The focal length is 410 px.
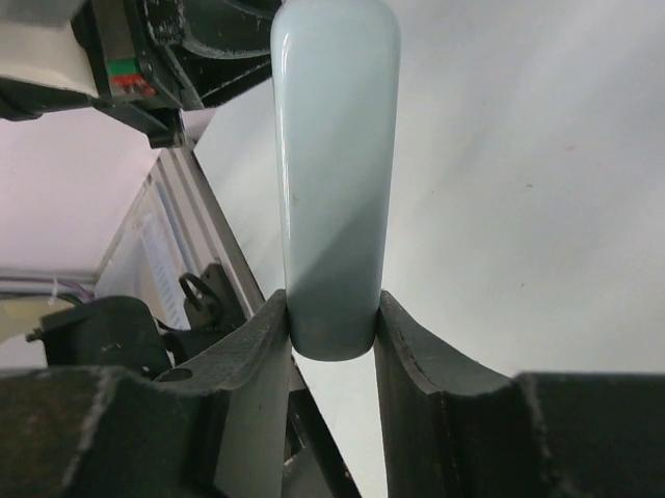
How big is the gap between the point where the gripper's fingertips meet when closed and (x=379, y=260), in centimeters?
3.6

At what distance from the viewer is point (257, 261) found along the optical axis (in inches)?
15.07

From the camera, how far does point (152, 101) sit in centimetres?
15.0

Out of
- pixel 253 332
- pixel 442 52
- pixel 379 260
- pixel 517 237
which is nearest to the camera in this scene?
pixel 253 332

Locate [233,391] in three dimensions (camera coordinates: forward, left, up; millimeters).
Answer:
(64, 17, -22)

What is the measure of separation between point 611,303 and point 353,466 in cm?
19.4

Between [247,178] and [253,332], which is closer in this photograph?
[253,332]

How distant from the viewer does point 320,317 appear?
4.90 inches

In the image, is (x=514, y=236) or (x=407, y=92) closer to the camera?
(x=514, y=236)

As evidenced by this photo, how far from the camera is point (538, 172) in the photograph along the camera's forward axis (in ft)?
0.74

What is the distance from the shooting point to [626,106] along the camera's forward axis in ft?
0.66

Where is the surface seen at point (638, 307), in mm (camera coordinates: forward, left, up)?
(187, -140, -26)

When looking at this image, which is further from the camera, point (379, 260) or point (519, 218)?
point (519, 218)

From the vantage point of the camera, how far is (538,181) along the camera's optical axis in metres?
0.23

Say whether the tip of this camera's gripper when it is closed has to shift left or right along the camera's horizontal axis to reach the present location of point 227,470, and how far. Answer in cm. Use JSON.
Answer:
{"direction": "left", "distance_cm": 1.7}

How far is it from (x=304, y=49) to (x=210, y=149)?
0.41 meters

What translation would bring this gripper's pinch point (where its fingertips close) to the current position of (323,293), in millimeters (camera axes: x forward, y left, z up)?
(-29, 3, 5)

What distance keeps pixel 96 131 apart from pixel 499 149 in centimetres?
45.9

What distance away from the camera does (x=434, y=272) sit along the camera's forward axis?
0.26 meters

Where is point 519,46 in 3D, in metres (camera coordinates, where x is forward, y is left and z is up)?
(0.242, -0.109, 0.124)

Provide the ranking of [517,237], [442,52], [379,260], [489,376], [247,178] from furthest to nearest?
[247,178]
[442,52]
[517,237]
[379,260]
[489,376]

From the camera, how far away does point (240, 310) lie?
0.39 meters

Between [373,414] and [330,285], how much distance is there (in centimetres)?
18.7

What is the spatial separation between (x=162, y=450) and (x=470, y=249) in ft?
0.73

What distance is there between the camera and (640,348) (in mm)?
185

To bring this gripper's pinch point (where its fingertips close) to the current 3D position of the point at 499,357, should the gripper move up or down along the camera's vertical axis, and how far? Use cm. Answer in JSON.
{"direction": "down", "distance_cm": 4.2}

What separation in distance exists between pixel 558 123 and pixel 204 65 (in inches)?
7.29
